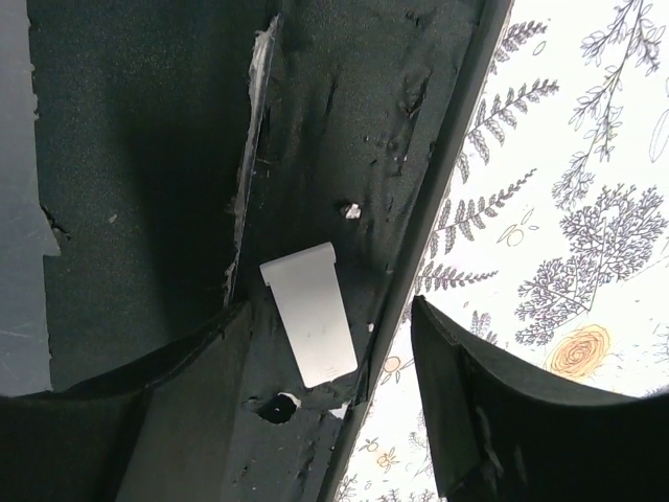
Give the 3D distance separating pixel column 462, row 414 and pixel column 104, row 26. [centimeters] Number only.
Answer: 12.5
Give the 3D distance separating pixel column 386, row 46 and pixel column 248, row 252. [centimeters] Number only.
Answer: 7.8
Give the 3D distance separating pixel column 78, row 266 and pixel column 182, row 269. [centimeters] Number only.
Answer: 3.0
